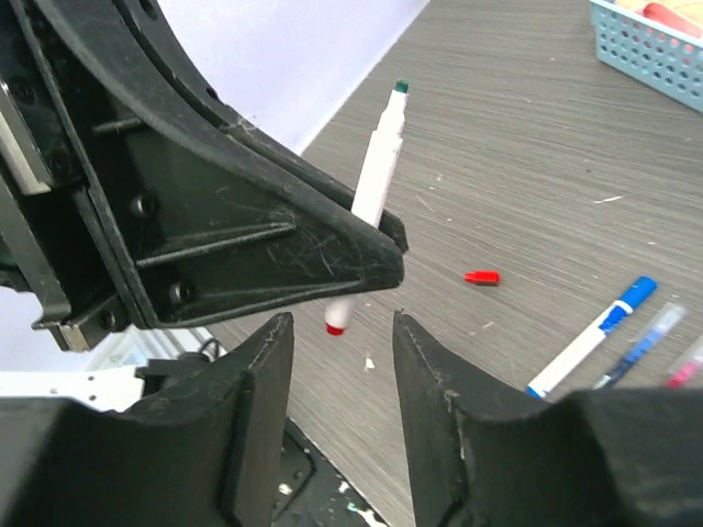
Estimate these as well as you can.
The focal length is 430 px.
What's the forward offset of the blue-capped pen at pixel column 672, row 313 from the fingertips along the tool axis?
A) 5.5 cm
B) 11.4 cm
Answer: B)
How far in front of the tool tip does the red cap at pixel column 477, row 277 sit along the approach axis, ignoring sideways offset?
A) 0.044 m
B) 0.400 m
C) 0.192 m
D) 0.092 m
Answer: C)
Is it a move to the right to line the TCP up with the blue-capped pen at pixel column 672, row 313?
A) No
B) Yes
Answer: B)
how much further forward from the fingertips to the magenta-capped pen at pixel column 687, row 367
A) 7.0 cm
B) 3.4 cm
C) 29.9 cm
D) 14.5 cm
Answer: A)
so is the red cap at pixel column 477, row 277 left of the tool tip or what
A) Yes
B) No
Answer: B)
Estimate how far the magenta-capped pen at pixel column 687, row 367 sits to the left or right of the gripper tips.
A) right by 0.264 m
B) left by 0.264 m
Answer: A)
